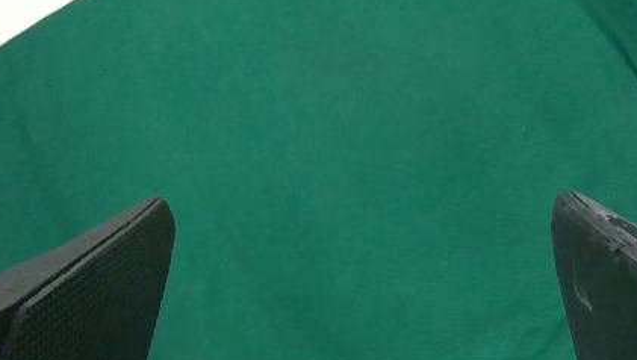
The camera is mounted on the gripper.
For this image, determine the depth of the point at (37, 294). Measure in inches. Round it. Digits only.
4
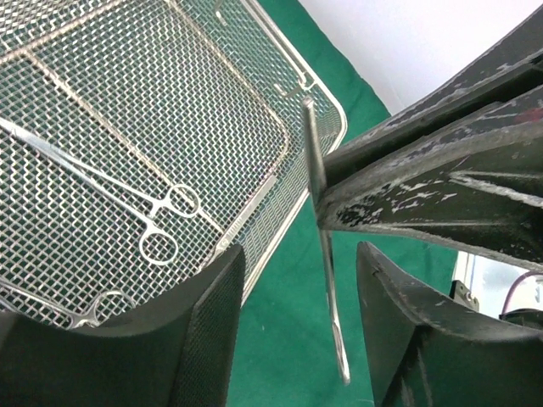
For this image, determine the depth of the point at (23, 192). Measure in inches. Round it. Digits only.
10
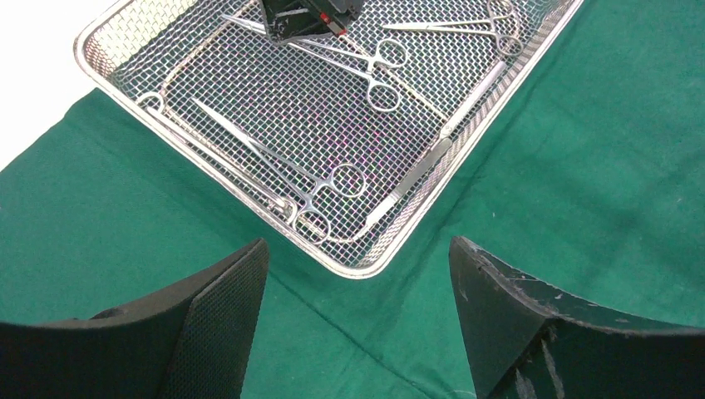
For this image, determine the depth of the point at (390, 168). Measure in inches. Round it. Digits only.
12
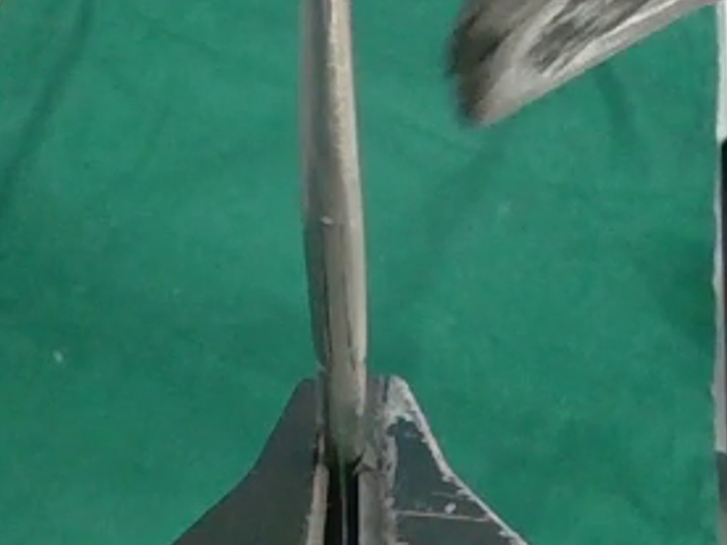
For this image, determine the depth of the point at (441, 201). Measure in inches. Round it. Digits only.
18
